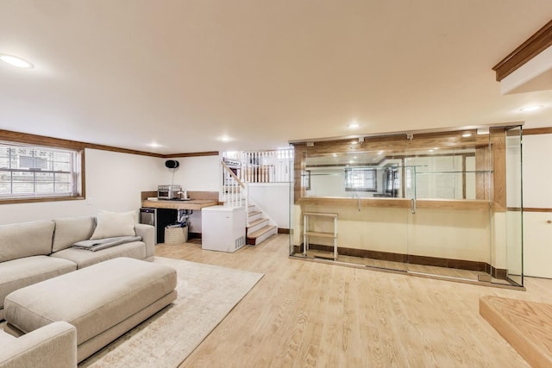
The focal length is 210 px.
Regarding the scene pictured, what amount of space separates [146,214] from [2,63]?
12.8 ft

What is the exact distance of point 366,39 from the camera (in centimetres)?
111

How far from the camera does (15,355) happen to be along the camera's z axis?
997 millimetres

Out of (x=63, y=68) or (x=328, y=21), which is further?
(x=63, y=68)

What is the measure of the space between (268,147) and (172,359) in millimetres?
3752

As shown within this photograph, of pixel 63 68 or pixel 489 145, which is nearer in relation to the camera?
pixel 63 68

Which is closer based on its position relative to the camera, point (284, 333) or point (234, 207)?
point (284, 333)

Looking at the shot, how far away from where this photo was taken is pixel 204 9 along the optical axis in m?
0.91

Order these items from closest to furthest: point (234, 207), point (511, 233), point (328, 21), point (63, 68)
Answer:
point (328, 21) < point (63, 68) < point (511, 233) < point (234, 207)

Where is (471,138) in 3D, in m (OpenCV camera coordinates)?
(2.90, -0.68, 3.10)

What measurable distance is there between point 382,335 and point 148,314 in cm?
220

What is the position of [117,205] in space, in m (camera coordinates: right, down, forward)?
(-3.37, 0.46, 4.44)

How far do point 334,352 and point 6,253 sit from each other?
11.9ft

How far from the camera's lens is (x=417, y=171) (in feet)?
11.4

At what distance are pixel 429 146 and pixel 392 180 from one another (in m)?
0.75

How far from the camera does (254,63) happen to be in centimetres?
134

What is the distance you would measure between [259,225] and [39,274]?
3701 mm

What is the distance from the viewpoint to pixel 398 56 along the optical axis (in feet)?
4.13

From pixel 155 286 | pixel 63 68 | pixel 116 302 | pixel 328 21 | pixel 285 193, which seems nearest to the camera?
pixel 328 21

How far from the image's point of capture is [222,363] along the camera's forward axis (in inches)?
62.2

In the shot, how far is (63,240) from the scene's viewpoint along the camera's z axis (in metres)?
2.85

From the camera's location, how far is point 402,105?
2.09 metres

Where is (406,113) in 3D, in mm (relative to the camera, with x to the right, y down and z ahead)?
(1456, -788, 2322)
